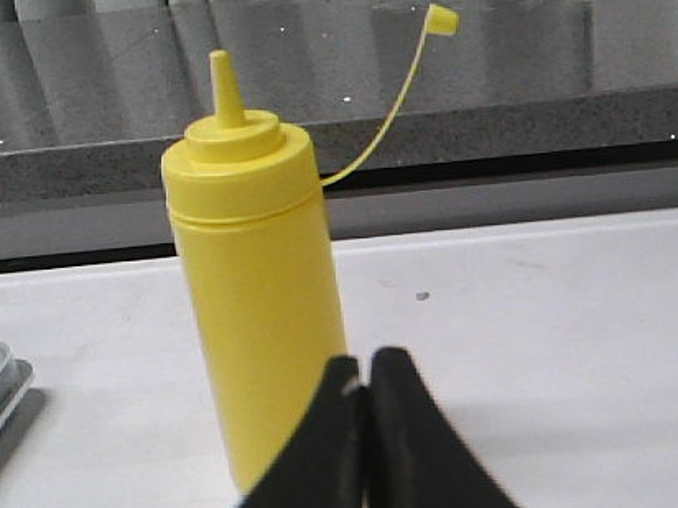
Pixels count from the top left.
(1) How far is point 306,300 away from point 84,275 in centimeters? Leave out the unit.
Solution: 35.0
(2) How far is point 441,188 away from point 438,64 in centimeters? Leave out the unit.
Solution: 13.2
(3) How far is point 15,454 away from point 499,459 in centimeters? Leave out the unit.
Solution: 24.9
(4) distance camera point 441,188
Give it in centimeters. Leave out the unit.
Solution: 59.9
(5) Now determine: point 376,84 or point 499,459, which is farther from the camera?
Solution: point 376,84
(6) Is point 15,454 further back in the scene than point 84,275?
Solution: no
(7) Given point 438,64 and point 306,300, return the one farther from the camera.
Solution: point 438,64
